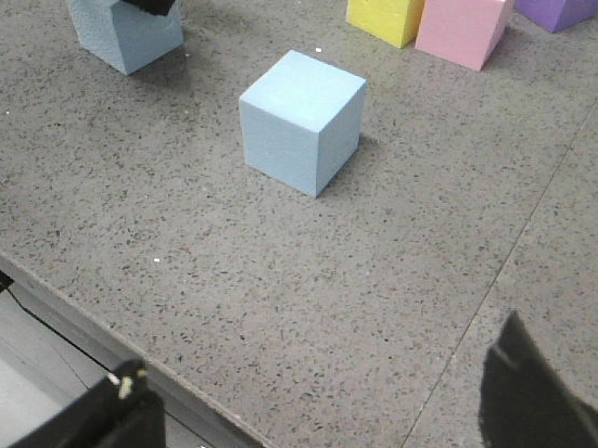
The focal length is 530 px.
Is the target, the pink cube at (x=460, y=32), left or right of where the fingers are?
right
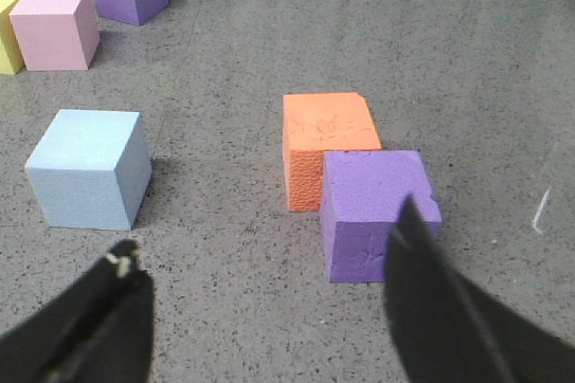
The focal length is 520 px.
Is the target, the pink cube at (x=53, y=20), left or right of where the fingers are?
left
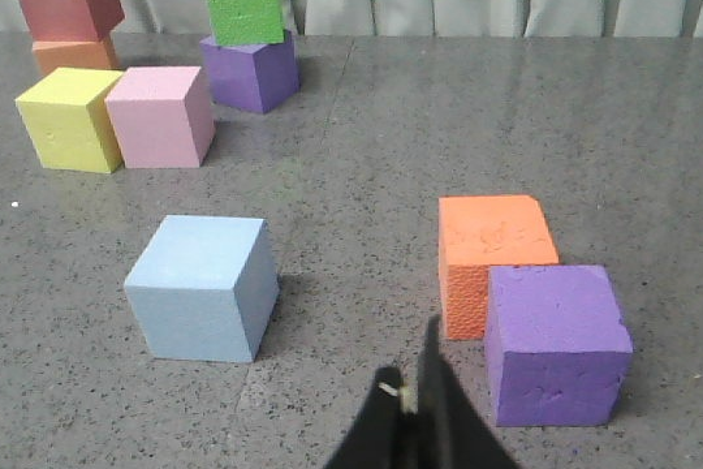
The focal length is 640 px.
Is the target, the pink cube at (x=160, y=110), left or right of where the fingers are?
left
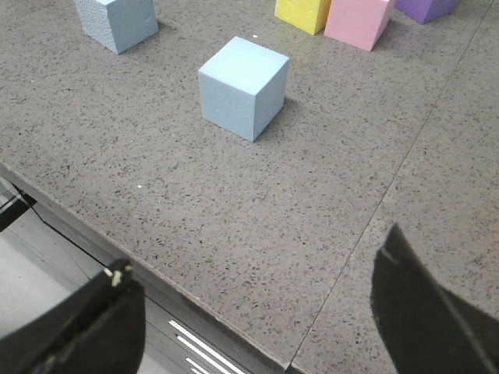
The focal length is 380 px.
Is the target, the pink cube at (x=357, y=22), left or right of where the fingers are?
right
